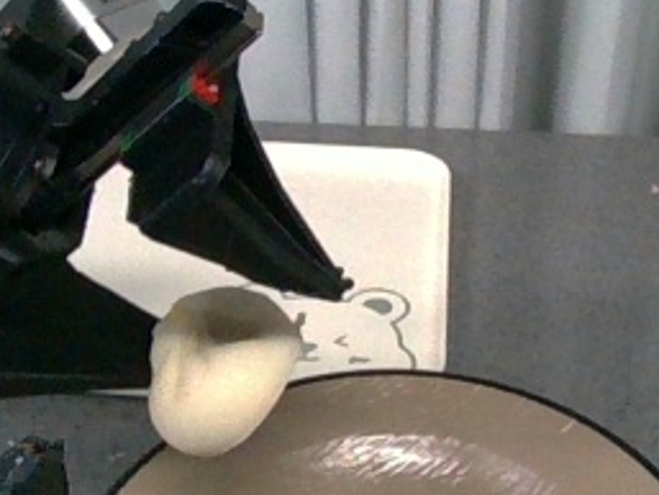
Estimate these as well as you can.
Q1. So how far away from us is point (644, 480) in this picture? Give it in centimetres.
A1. approx. 37.9 centimetres

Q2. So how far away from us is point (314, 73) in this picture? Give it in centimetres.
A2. approx. 73.7 centimetres

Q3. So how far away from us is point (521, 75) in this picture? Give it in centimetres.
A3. approx. 74.5 centimetres

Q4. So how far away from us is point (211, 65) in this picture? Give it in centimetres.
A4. approx. 26.0 centimetres

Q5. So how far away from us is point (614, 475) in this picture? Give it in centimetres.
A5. approx. 38.6 centimetres

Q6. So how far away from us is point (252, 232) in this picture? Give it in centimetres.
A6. approx. 28.3 centimetres

